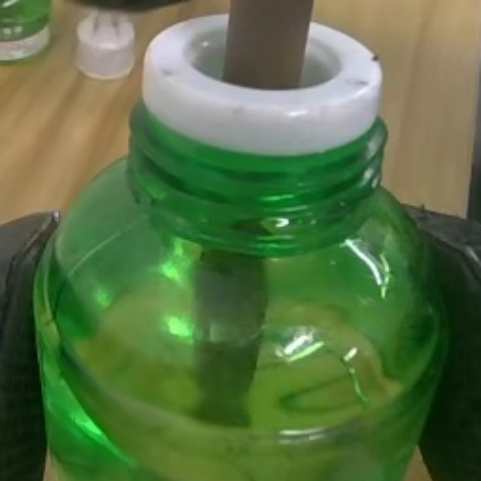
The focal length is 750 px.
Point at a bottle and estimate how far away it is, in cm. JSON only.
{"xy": [244, 338], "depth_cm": 6.8}
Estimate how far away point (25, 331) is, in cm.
7.6
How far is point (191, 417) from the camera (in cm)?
6.8
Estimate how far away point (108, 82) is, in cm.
35.0
